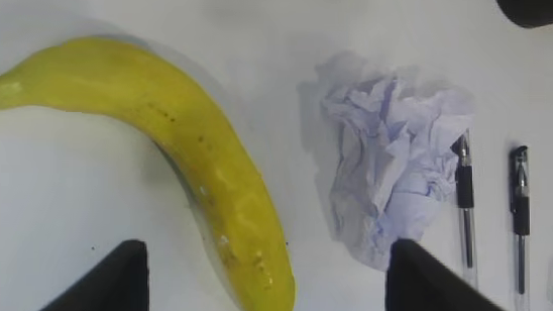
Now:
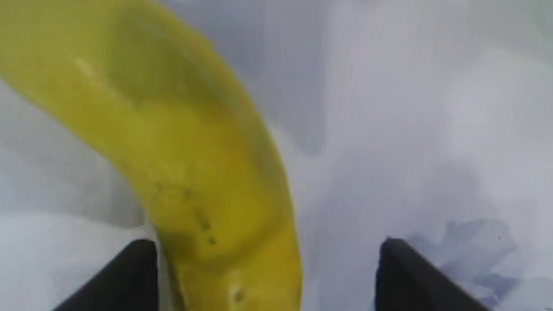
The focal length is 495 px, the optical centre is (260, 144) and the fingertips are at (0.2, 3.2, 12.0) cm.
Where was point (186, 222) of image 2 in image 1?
[157, 118]
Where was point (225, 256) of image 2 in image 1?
[183, 124]
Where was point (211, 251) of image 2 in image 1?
[175, 125]
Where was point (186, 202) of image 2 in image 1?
[151, 108]
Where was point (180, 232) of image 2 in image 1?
[157, 125]
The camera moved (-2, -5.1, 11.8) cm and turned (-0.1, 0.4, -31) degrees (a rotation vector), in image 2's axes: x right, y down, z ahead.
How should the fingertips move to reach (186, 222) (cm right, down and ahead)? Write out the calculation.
Same point in image 1: (157, 118)
Lens distortion: small
Without the rotation = (157, 118) rotated by (0.1, -0.4, 31) degrees = (182, 67)
Shift in y = 67 - 222 = -155 px
Pixels from centre = 67 - 144 = -77 px
Depth = (focal length · move down - pixels from centre · move ahead) / shift = (495 · (-5.1) - (-77) · 11.8) / (-155) = (-2524.5 - (-908.6)) / (-155) = -1615.9 / (-155) = 10.4 cm
Right of the camera = (x - centre x) · depth / focal length = (186 - 260) · 10.4 / 495 = -1.6 cm
Down from the camera = (y - centre y) · depth / focal length = (222 - 144) · 10.4 / 495 = 1.6 cm
From the fingertips = (right, down, depth) - fingertips = (-1.6, 1.6, 10.4) - (0.2, 3.2, 12.0) = (-1.8, -1.6, -1.6) cm
Would the fingertips close on that exact spot? no
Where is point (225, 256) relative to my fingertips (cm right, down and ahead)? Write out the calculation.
Same point in image 1: (183, 124)
Lens distortion: small
Without the rotation = (183, 124) rotated by (0.1, -0.4, 31) degrees = (201, 85)
Shift in y = 85 - 256 = -171 px
Pixels from centre = 85 - 144 = -59 px
Depth = (focal length · move down - pixels from centre · move ahead) / shift = (495 · (-5.1) - (-59) · 11.8) / (-171) = (-2524.5 - (-696.2)) / (-171) = -1828.3 / (-171) = 10.7 cm
Right of the camera = (x - centre x) · depth / focal length = (225 - 260) · 10.7 / 495 = -0.8 cm
Down from the camera = (y - centre y) · depth / focal length = (256 - 144) · 10.7 / 495 = 2.4 cm
From the fingertips = (right, down, depth) - fingertips = (-0.8, 2.4, 10.7) - (0.2, 3.2, 12.0) = (-1.0, -0.8, -1.3) cm
Would the fingertips close on that exact spot? maybe
